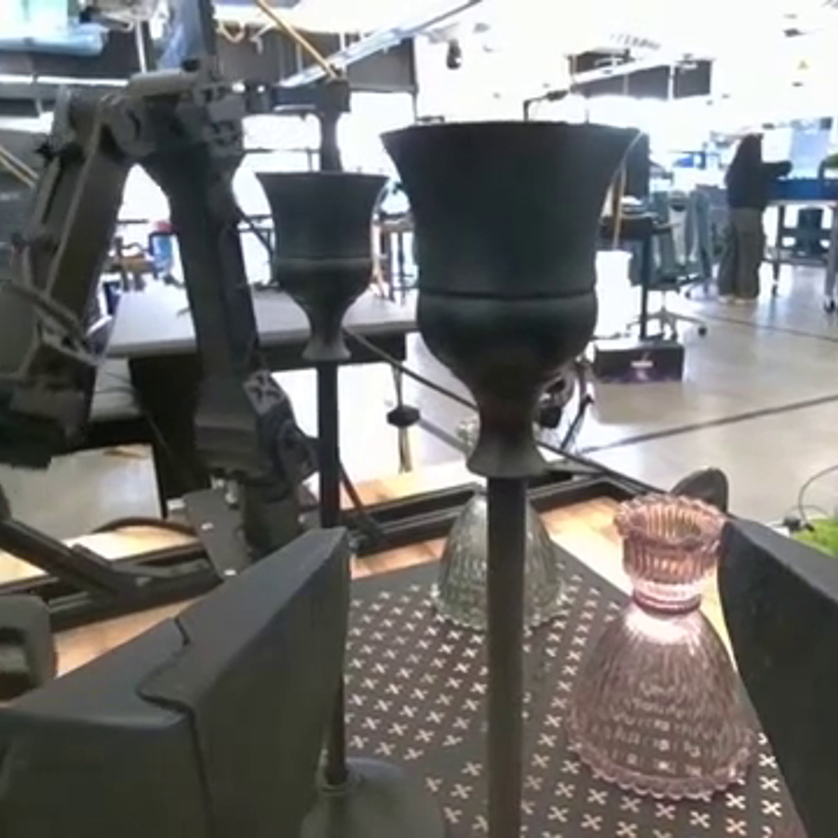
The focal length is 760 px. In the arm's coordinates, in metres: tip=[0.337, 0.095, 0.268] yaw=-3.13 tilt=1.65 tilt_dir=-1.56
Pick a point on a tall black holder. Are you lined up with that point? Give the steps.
Tall black holder: pixel (506, 257)
Spot straight below the gripper: (539, 555)
Gap right in the image: about -0.004 m
Gap up in the image: about -0.009 m, ignoring height (the point only appears above the landing spot because of the viewpoint)
Image right, in the arm's axes = (cos(yaw), sin(yaw)) = (cos(-3.13), sin(-3.13)) = (-1.000, -0.012)
Image up, in the arm's axes = (-sin(yaw), cos(yaw)) = (0.012, -1.000)
Move = gap right * image right + gap up * image up = -0.004 * (-1.000, -0.012) + (-0.009) * (0.012, -1.000) = (0.004, 0.009) m
Target = tip + move = (0.337, 0.095) + (0.004, 0.009) = (0.341, 0.104) m
Length of the move = sqrt(0.004^2 + 0.009^2) = 0.010 m
Lined up (within 0.02 m)? 0.010 < 0.02, so yes
